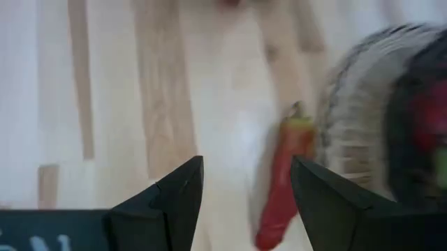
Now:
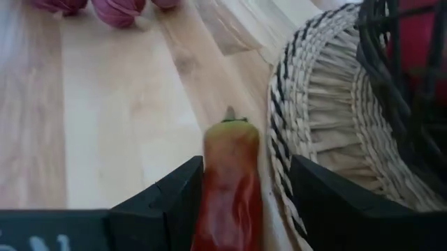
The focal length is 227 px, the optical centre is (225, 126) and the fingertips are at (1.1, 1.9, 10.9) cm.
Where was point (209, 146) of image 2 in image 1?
[285, 134]
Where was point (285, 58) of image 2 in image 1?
[342, 71]
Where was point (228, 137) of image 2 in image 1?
[297, 132]
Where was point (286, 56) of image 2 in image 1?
[343, 69]
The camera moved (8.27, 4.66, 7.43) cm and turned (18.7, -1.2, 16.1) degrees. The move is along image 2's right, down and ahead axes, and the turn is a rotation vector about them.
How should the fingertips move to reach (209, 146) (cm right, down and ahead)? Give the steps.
Match in image 1: (285, 134)
Lens distortion: small
Corrected for the turn = (285, 134) rotated by (-18.7, 1.2, -16.1) degrees = (304, 192)
Shift in x = 304 - 209 = 95 px
Pixels from centre = 304 - 225 = 79 px
Depth = (focal length * move right - pixels from centre * move ahead) / shift = (227 * 8.27 - 79 * 7.43) / 95 = (1877.29 - 586.97) / 95 = 1290.32 / 95 = 13.6 cm
Right of the camera = (x - centre x) * depth / focal length = (209 - 225) * 13.6 / 227 = -1.0 cm
Down from the camera = (y - centre y) * depth / focal length = (146 - 126) * 13.6 / 227 = 1.2 cm
Offset = (right, down, depth) - fingertips = (-1.0, 1.2, 13.6) - (1.1, 1.9, 10.9) = (-2.1, -0.7, 2.7) cm
Would closing now pinch that exact spot? no
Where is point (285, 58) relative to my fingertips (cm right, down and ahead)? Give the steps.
Match in image 1: (342, 71)
Lens distortion: small
Corrected for the turn = (342, 71) rotated by (-18.7, 1.2, -16.1) degrees = (333, 115)
Shift in y = 115 - 58 = 57 px
Pixels from centre = 115 - 126 = -11 px
Depth = (focal length * move down - pixels from centre * move ahead) / shift = (227 * 4.66 - (-11) * 7.43) / 57 = (1057.82 - (-81.73)) / 57 = 1139.55 / 57 = 20.0 cm
Right of the camera = (x - centre x) * depth / focal length = (285 - 225) * 20.0 / 227 = 5.3 cm
Down from the camera = (y - centre y) * depth / focal length = (58 - 126) * 20.0 / 227 = -6.0 cm
Offset = (right, down, depth) - fingertips = (5.3, -6.0, 20.0) - (1.1, 1.9, 10.9) = (4.2, -7.9, 9.1) cm
Would closing now pinch that exact spot? no
